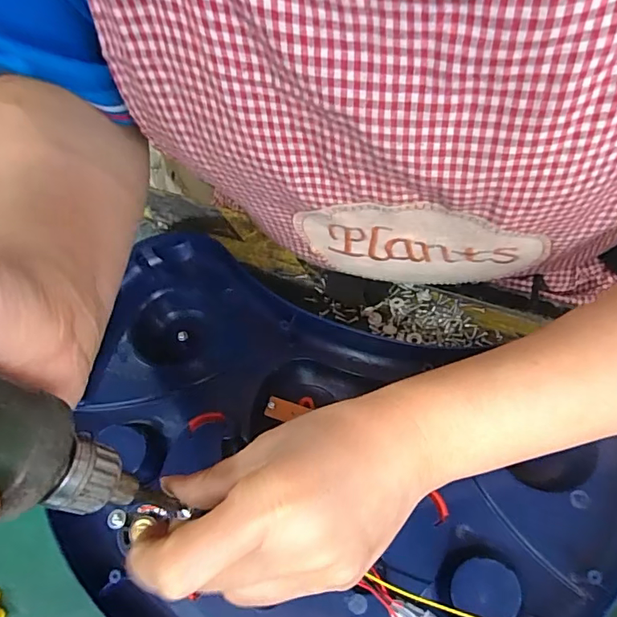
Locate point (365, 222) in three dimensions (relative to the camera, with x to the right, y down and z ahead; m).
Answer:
(0.030, -0.041, 0.247)

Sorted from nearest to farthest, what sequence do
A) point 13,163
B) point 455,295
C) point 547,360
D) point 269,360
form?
point 547,360
point 13,163
point 269,360
point 455,295

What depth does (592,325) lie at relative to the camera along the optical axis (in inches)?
7.86

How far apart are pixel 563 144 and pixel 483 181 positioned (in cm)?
3.0

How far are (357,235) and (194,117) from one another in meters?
0.095

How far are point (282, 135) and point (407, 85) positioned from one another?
5.8 centimetres

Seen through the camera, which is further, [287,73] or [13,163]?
[13,163]

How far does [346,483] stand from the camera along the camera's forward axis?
0.546ft

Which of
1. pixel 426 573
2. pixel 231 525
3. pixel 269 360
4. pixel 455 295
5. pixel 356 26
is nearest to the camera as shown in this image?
pixel 231 525

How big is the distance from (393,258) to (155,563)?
197 mm

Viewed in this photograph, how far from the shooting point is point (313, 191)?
0.761ft

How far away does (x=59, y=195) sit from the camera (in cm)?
23.7

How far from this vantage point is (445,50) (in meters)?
0.162

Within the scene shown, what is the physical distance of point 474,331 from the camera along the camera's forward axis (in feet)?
1.064

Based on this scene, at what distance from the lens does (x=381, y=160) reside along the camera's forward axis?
0.195 m

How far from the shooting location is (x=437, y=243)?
0.813ft

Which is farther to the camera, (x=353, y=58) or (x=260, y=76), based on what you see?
(x=260, y=76)

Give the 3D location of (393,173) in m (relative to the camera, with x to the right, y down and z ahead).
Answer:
(0.035, -0.052, 0.201)

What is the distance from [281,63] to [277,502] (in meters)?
0.151

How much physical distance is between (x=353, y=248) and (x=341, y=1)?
0.132 m

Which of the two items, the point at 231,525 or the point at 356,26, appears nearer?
the point at 231,525

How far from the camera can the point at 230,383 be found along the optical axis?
0.303 m

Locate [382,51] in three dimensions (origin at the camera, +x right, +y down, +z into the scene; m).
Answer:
(0.026, -0.082, 0.171)
